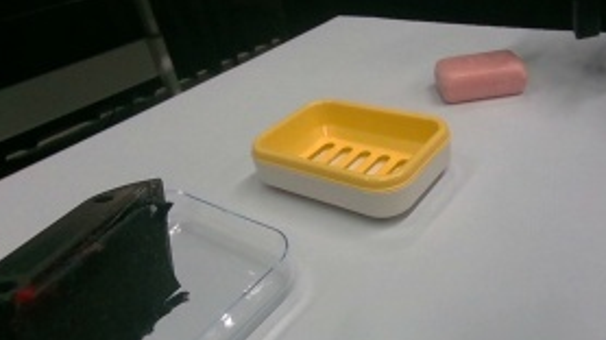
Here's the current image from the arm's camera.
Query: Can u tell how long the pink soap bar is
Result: 8.2 centimeters
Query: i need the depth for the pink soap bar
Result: 42.8 centimeters
